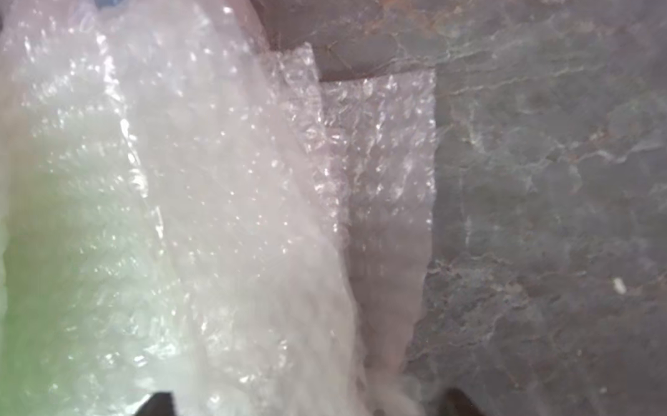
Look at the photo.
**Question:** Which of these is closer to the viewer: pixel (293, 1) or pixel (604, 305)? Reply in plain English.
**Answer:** The nearer one is pixel (604, 305).

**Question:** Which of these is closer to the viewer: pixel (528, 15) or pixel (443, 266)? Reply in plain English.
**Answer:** The nearer one is pixel (443, 266).

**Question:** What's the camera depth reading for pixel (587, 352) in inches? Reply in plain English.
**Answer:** 7.1 inches from the camera.

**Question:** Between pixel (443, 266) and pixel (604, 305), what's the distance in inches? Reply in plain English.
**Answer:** They're about 2.6 inches apart.

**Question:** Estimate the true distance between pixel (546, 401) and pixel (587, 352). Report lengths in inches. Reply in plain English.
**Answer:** It comes to 1.0 inches.

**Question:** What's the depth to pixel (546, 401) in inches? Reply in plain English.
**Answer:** It's 6.9 inches away.

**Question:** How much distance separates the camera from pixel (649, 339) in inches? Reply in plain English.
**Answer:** Its depth is about 7.2 inches.

